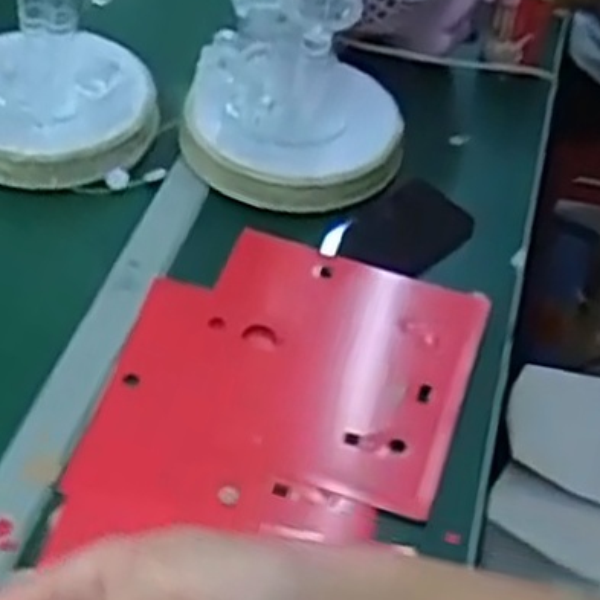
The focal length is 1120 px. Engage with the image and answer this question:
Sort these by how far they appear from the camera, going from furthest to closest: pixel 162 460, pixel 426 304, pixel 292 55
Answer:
pixel 292 55
pixel 426 304
pixel 162 460

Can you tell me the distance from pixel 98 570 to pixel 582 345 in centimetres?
125.4

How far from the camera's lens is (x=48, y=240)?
3.649 ft

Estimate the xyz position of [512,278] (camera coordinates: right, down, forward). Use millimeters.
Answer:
(185, -19, 987)

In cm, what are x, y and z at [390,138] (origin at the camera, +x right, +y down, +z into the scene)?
(8.6, -15.4, 106.0)

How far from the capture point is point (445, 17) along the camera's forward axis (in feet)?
3.711

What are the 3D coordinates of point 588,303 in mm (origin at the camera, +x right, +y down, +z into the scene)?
(373, 3, 1471)

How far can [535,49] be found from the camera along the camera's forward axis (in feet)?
3.780

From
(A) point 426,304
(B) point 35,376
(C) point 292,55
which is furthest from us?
(B) point 35,376

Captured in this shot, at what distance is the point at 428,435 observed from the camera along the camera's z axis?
868 millimetres

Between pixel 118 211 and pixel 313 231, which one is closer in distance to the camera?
pixel 313 231

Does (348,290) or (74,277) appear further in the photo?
(74,277)

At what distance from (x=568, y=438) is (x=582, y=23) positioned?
68.2 cm

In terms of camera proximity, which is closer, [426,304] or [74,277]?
[426,304]

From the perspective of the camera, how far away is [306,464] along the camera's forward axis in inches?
33.05

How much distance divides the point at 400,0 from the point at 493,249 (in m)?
0.285

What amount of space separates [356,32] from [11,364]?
502 millimetres

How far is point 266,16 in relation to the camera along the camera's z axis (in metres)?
1.084

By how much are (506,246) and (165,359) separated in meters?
0.322

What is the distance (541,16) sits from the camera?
1.132 metres

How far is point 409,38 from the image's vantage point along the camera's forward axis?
1.153 metres

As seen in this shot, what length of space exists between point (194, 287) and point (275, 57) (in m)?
0.272

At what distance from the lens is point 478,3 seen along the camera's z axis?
1.127 meters
